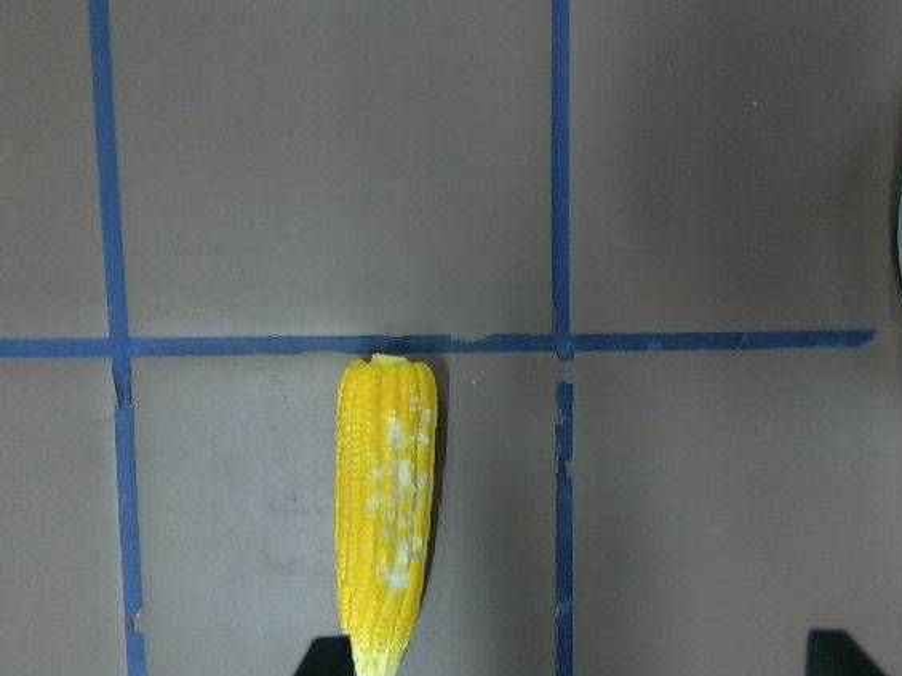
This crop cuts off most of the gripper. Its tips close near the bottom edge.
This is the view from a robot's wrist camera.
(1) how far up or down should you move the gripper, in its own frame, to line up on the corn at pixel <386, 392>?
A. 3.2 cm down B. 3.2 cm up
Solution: B.
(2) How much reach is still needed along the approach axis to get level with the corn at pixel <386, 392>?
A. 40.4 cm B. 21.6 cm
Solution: B.
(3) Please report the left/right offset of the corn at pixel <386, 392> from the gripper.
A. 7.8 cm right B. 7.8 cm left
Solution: B.
